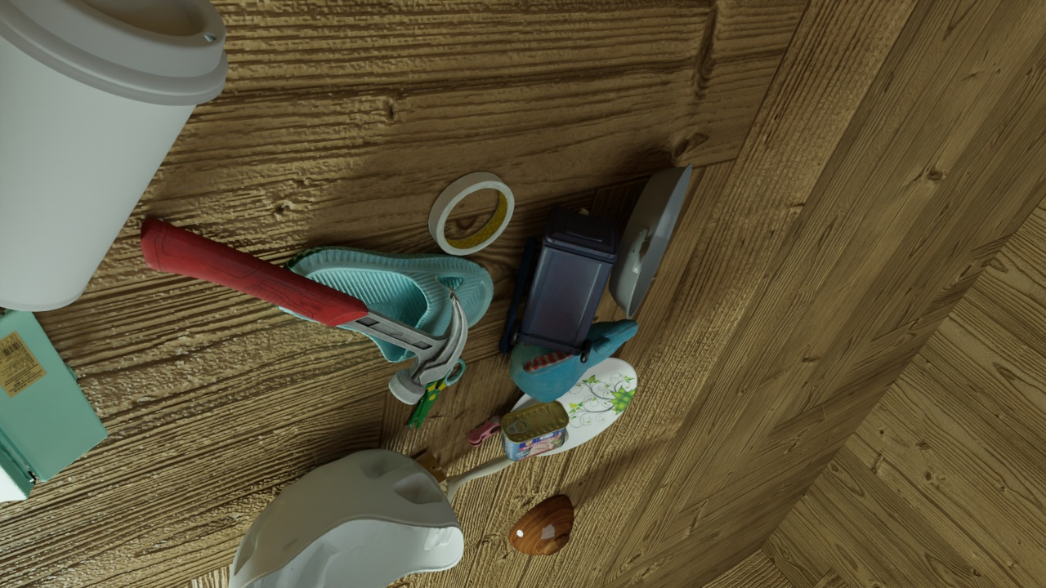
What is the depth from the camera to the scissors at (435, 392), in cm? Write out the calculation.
Opposite edges: (462, 360), (406, 426)
Physical size parallel to the image plane ≈ 11.2 cm
Size in pixels = √((462 - 406)² + (426 - 360)²) = 87 px
Focal length ≈ 750 px
Depth = focal length · physical size / size in pixels = 750 · 11.2 / 87 = 96.6 cm
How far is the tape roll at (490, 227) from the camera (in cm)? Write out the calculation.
Opposite edges: (429, 212), (513, 212)
Physical size parallel to the image plane ≈ 8.7 cm
Size in pixels = 513 - 429 = 84 px
Depth = focal length · physical size / size in pixels = 750 · 8.7 / 84 = 77.7 cm
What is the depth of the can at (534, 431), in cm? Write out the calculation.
Opposite edges: (502, 440), (569, 418)
Physical size parallel to the image plane ≈ 10.3 cm
Size in pixels = √((569 - 502)² + (440 - 418)²) = 71 px
Depth = focal length · physical size / size in pixels = 750 · 10.3 / 71 = 108.8 cm
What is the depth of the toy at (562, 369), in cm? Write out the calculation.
Opposite edges: (508, 367), (636, 333)
Physical size parallel to the image plane ≈ 17.4 cm
Size in pixels = √((636 - 508)² + (367 - 333)²) = 132 px
Depth = focal length · physical size / size in pixels = 750 · 17.4 / 132 = 98.9 cm
